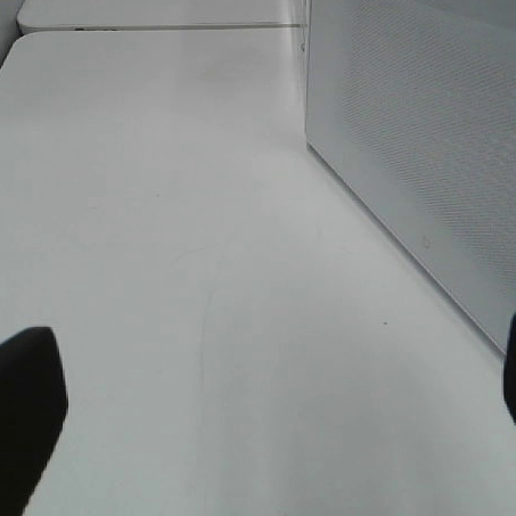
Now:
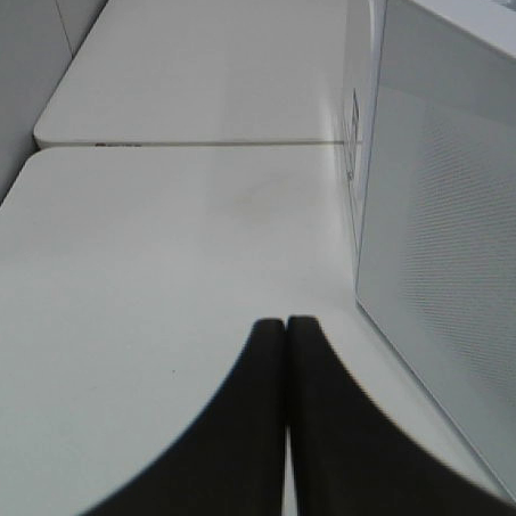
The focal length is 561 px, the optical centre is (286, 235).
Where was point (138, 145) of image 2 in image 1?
[114, 29]
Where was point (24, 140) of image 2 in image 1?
[9, 26]
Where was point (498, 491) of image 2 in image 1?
[408, 263]
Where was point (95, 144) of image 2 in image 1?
[74, 28]
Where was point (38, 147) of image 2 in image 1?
[21, 32]
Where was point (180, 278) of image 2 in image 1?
[159, 132]
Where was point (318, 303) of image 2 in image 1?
[274, 148]
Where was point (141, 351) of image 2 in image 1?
[130, 183]
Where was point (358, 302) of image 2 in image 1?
[308, 143]
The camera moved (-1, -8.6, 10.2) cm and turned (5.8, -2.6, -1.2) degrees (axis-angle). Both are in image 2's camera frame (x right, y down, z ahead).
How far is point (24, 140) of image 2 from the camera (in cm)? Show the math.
Same point in image 1: (9, 26)
Lens distortion: small
Without the rotation = (9, 26) rotated by (-5.8, 2.6, 1.2) degrees = (52, 87)
Shift in y = 87 - 140 = -53 px
Pixels from centre = 87 - 235 = -148 px
Depth = (focal length * move down - pixels from centre * move ahead) / shift = (561 * (-8.6) - (-148) * 10.2) / (-53) = (-4824.6 - (-1509.6)) / (-53) = -3315 / (-53) = 62.5 cm
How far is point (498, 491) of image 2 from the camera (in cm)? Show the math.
Same point in image 1: (408, 263)
Lens distortion: small
Without the rotation = (408, 263) rotated by (-5.8, 2.6, 1.2) degrees = (435, 324)
Shift in y = 324 - 491 = -167 px
Pixels from centre = 324 - 235 = 89 px
Depth = (focal length * move down - pixels from centre * move ahead) / shift = (561 * (-8.6) - 89 * 10.2) / (-167) = (-4824.6 - 907.8) / (-167) = -5732.4 / (-167) = 34.3 cm
